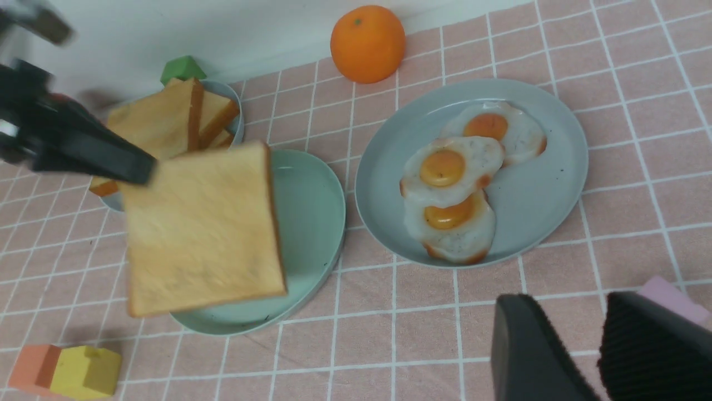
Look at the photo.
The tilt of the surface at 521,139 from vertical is 87°.
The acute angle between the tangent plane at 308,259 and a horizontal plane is 1°.
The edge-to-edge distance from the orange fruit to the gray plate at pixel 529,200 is 5.8 centimeters.
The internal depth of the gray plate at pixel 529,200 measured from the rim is 1.5 centimeters.
